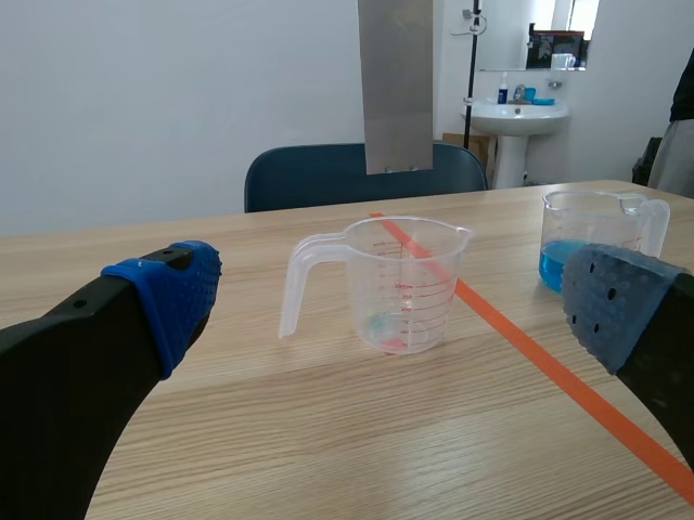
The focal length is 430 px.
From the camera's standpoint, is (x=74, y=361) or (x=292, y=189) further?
(x=292, y=189)

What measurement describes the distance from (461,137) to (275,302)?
8.967 feet

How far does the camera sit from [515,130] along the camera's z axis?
245.4 centimetres

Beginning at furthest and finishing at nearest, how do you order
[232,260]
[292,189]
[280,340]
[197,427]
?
1. [292,189]
2. [232,260]
3. [280,340]
4. [197,427]

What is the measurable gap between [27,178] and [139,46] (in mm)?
381

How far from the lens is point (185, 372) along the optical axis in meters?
0.311

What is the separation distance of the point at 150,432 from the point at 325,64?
3.751ft

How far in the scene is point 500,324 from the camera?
1.204ft

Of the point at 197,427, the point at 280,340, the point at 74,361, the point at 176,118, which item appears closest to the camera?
the point at 74,361

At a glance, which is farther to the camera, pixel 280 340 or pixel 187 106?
pixel 187 106

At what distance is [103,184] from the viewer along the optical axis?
3.288 ft

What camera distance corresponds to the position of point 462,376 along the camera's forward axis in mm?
305

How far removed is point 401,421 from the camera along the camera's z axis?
10.46 inches

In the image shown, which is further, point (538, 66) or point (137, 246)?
point (538, 66)

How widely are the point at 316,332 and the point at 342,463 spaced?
136 mm

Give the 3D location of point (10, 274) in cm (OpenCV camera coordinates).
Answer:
(-37.2, 0.7, 46.0)

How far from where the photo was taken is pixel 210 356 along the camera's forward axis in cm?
32.8

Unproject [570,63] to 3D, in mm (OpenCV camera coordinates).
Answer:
(1315, -1225, 2522)

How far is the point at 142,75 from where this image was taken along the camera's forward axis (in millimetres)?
966

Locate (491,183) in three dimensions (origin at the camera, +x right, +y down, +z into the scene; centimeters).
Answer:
(92.5, -55.5, 279.6)

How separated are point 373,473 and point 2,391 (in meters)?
0.209

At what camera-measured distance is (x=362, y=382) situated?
29.9 centimetres

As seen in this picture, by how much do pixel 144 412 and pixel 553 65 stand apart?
2.946m
